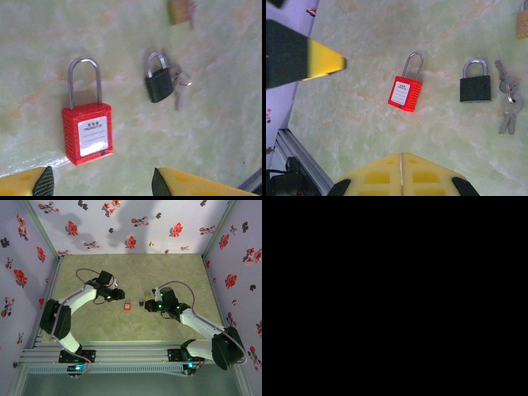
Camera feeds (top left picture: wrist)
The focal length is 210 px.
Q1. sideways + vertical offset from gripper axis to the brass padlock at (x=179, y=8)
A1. For a straight-on approach to the brass padlock at (x=179, y=8), shift the end effector 79 mm right and 48 mm up.

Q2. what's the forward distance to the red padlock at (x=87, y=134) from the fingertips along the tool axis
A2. The axial distance from the jaws to the red padlock at (x=87, y=134) is 68 mm.

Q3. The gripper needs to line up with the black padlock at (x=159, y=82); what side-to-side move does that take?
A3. Centering the tool tip on the black padlock at (x=159, y=82) calls for a sideways translation of 58 mm right.

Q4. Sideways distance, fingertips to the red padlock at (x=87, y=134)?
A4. The lateral offset of the red padlock at (x=87, y=134) from the gripper fingertips is 13 mm left.

